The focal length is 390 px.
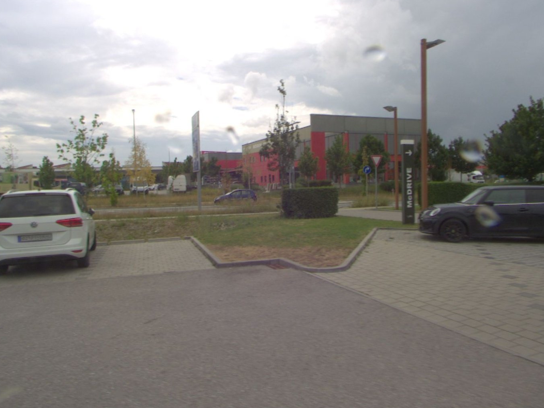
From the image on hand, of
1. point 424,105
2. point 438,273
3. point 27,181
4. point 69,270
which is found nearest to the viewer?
point 438,273

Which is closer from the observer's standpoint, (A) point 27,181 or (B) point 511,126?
(B) point 511,126

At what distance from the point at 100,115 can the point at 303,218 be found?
31.8 feet

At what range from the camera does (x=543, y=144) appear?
24.2 metres

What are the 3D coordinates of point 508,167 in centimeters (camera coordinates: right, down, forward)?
(1518, -229, 2593)

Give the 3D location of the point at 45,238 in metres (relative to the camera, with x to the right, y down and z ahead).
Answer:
(-4.34, 0.62, 7.37)

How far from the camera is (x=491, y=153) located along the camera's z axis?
26646mm

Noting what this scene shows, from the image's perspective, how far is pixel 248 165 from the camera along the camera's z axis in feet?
163

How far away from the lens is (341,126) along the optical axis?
210ft

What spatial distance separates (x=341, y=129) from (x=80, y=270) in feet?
195

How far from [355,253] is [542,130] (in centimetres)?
2242

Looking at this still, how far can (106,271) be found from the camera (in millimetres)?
7687

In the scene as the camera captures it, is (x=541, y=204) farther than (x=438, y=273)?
Yes

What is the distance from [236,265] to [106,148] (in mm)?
10615

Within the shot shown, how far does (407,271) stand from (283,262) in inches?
93.2

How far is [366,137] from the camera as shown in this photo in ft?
187

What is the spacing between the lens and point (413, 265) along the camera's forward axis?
771cm

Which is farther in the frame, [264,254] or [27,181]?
[27,181]

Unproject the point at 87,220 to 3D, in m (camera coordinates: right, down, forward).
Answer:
(-4.00, 0.35, 8.38)

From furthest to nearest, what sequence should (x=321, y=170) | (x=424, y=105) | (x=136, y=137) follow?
1. (x=321, y=170)
2. (x=136, y=137)
3. (x=424, y=105)

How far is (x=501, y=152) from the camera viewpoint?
26.5 metres

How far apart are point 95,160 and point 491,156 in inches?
994

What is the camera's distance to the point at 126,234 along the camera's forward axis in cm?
1865
